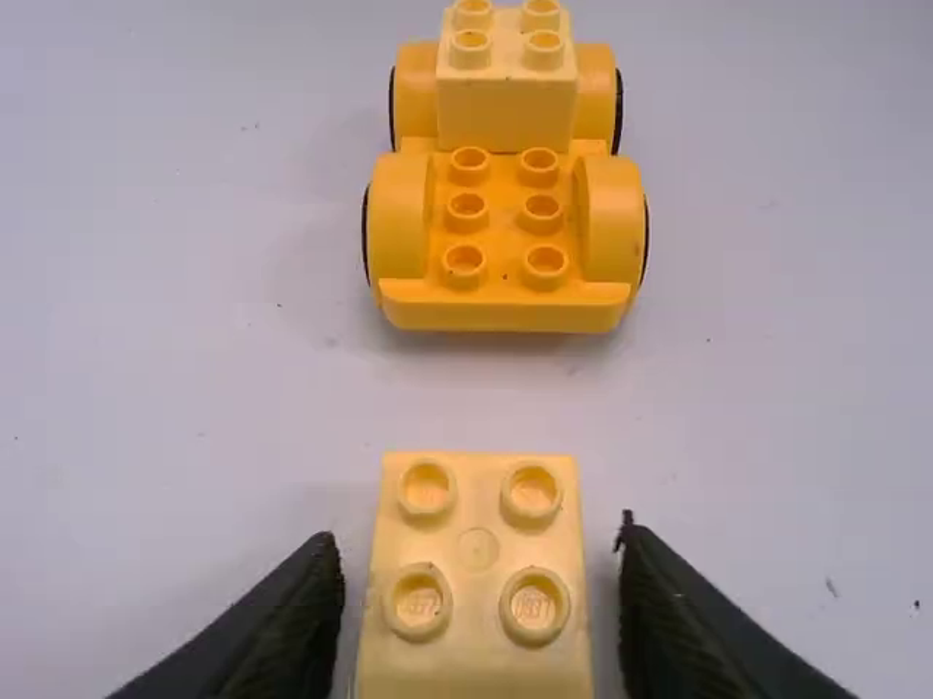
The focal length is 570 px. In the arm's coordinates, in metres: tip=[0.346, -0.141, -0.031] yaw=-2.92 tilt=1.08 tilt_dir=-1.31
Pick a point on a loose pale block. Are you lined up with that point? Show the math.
Loose pale block: at (477, 581)
Where the gripper would land if lowered straight down: (481, 561)
Gap right in the picture ≈ 0.000 m
Gap up in the picture ≈ -0.006 m
Picture right, in the arm's axes = (cos(yaw), sin(yaw)) = (cos(-2.92), sin(-2.92)) = (-0.976, -0.220)
Picture up, in the arm's axes = (-sin(yaw), cos(yaw)) = (0.220, -0.976)
Move = gap right × picture right + gap up × picture up = 0.000 × (-0.976, -0.220) + (-0.006) × (0.220, -0.976) = (-0.001, 0.006) m
New position = tip + move = (0.346, -0.141) + (-0.001, 0.006) = (0.345, -0.135) m
Distance to move = √((-0.001)² + 0.006²) = 0.006 m
Lined up (within 0.02 m)? 0.006 < 0.02, so yes
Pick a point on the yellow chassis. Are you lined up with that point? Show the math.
Yellow chassis: at (505, 232)
Where the gripper would land if lowered straight down: (481, 561)
Gap right in the picture ≈ 0.006 m
Gap up in the picture ≈ 0.063 m
Picture right, in the arm's axes = (cos(yaw), sin(yaw)) = (cos(-2.92), sin(-2.92)) = (-0.976, -0.220)
Picture up, in the arm's axes = (-sin(yaw), cos(yaw)) = (0.220, -0.976)
Move = gap right × picture right + gap up × picture up = 0.006 × (-0.976, -0.220) + 0.063 × (0.220, -0.976) = (0.008, -0.063) m
New position = tip + move = (0.346, -0.141) + (0.008, -0.063) = (0.354, -0.204) m
Distance to move = √(0.008² + (-0.063)²) = 0.064 m
Lined up (within 0.02 m)? 0.064 ≥ 0.02, so no
